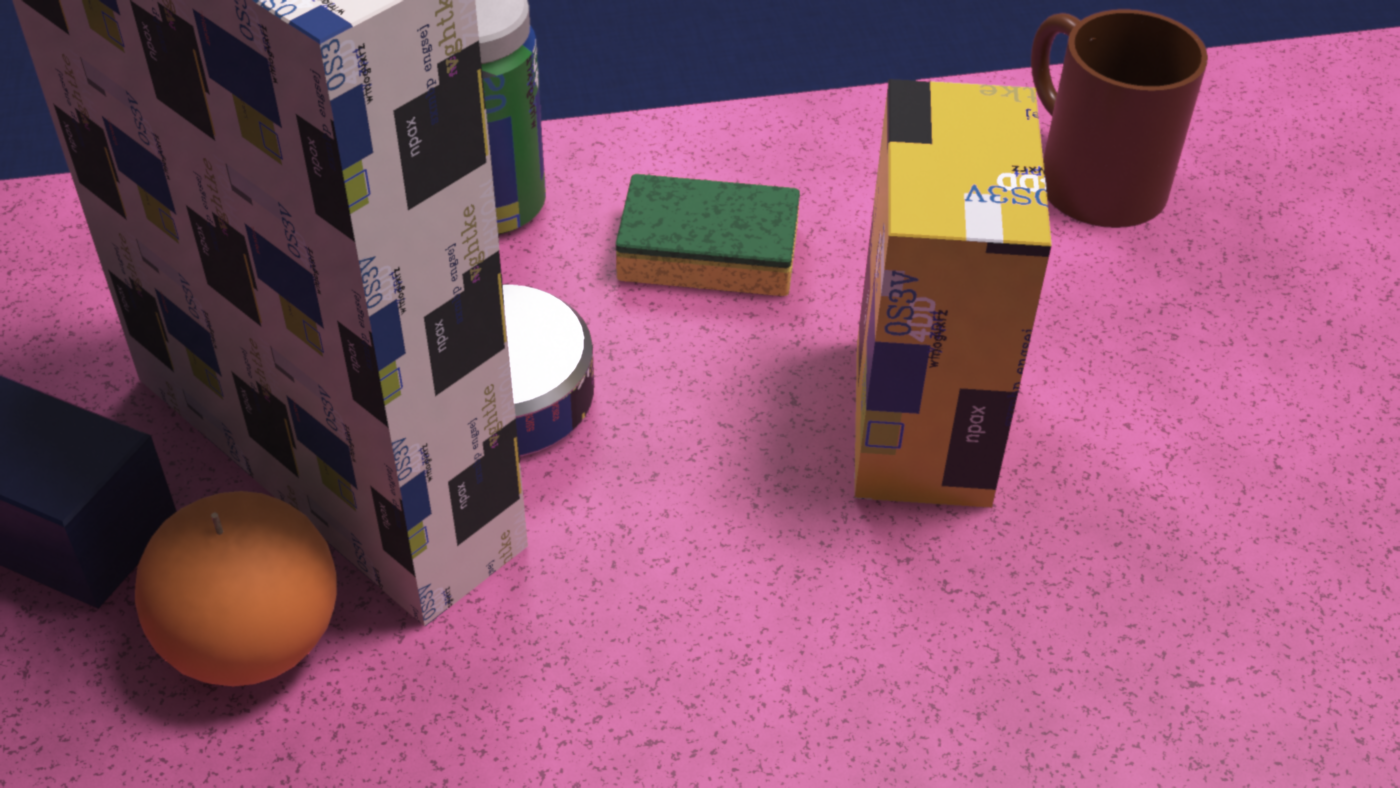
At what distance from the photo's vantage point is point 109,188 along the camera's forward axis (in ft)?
2.18

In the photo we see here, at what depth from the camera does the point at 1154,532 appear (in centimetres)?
72.6

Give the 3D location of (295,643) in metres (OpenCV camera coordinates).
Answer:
(-0.155, 0.096, 0.636)

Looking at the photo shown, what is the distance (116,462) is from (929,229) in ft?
1.10

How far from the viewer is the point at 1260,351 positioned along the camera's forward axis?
0.80 m

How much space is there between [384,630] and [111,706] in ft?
0.36

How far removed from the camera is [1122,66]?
0.87m

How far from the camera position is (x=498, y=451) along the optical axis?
2.158 ft

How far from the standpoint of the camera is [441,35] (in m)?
0.51

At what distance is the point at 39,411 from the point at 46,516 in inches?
2.28

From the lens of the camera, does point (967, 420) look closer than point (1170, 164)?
Yes

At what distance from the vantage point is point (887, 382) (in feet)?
2.23

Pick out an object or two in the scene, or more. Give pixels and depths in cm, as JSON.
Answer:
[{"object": "mug", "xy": [1114, 122], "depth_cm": 81.8}, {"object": "sponge", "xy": [708, 234], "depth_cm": 81.7}]

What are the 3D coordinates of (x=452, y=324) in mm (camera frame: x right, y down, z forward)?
(-88, -25, 592)

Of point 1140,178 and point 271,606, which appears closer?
point 271,606

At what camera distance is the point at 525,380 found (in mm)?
734

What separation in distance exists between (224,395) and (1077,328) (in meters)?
0.40

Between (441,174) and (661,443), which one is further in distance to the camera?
(661,443)
